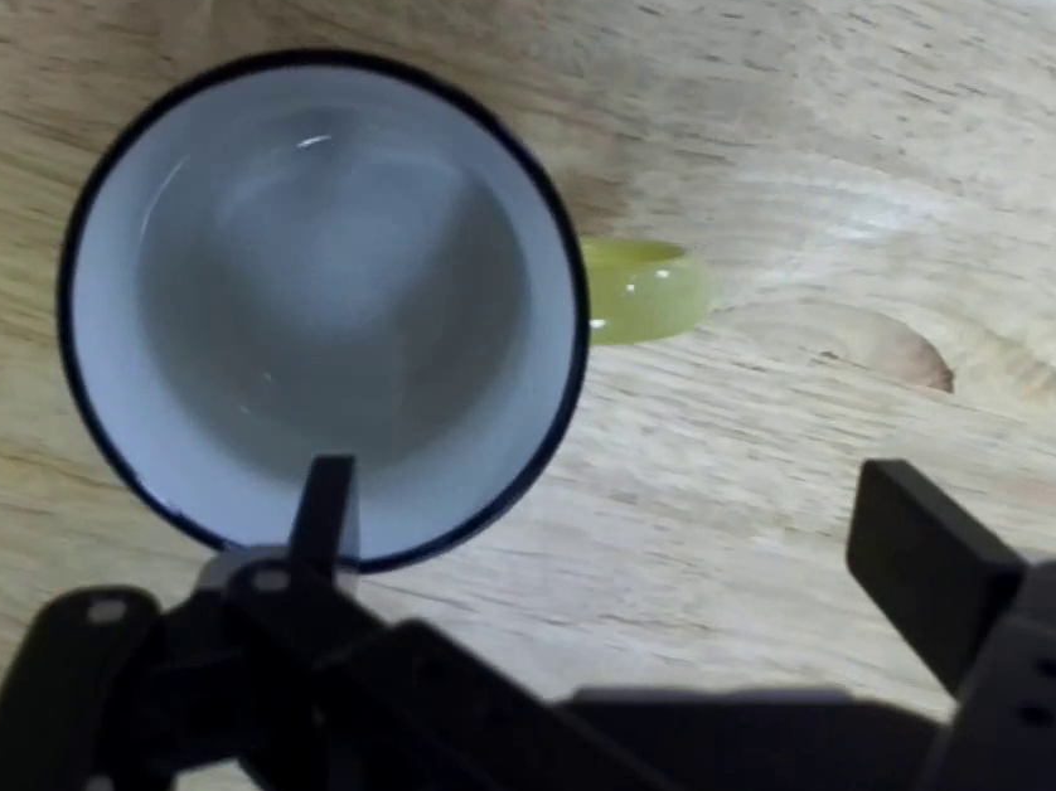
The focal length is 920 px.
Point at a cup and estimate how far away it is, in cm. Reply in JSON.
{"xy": [323, 285], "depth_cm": 24.1}
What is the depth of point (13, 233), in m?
0.246
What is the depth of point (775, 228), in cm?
24.9
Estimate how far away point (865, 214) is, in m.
0.249
